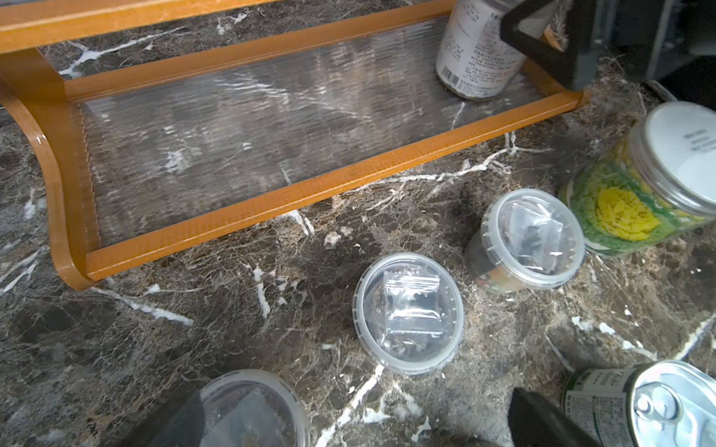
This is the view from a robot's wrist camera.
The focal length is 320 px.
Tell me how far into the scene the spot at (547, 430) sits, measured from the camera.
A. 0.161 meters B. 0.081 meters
B. 0.081 meters
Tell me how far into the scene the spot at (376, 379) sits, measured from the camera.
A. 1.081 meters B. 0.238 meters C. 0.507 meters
B. 0.238 meters
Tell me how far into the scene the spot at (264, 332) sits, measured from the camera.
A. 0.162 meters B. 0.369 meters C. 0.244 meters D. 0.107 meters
C. 0.244 meters
